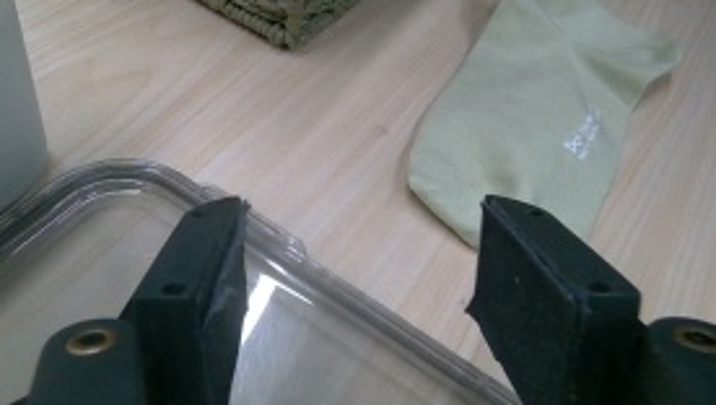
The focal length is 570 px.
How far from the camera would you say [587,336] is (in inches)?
2.92

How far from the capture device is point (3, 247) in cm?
15.6

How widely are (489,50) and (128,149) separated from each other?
0.167 meters

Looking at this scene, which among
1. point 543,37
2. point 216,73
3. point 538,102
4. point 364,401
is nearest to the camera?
point 364,401

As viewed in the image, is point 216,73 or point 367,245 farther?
point 216,73

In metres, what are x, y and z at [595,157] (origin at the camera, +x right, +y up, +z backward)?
(0.096, 0.018, -0.238)

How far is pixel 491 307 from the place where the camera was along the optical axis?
10.2cm

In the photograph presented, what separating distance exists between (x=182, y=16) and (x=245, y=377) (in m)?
0.161

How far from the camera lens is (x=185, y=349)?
0.231ft

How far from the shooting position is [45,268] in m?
0.156

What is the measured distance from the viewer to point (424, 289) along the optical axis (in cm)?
18.3

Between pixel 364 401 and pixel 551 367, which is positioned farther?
pixel 364 401

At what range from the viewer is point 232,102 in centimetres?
21.4

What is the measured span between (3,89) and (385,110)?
137mm

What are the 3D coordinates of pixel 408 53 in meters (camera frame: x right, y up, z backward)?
(0.022, 0.067, -0.255)

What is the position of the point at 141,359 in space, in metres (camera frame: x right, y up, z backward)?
(-0.026, -0.019, -0.065)

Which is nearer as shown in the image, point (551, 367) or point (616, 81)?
point (551, 367)

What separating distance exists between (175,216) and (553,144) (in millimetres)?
153

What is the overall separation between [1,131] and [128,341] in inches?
4.37

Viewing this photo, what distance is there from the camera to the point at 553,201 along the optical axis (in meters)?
0.218

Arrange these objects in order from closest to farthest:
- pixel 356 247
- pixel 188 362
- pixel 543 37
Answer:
pixel 188 362
pixel 356 247
pixel 543 37

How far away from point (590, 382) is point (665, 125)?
0.724 ft

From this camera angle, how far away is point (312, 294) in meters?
0.171
